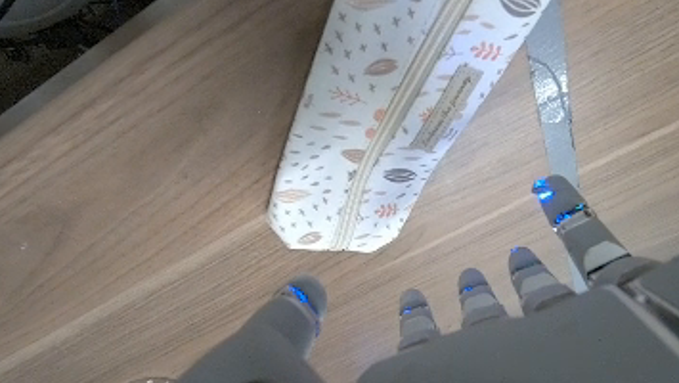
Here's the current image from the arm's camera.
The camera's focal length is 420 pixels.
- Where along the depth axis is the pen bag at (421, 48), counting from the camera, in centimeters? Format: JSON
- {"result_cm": 18.8}
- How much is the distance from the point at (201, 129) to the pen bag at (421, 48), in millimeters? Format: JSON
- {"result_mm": 111}
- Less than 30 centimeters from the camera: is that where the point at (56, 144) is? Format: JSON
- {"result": true}
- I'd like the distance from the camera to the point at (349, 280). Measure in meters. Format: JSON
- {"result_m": 0.337}
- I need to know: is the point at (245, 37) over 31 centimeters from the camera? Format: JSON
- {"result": false}
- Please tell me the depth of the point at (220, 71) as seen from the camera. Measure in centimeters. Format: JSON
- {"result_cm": 19.8}
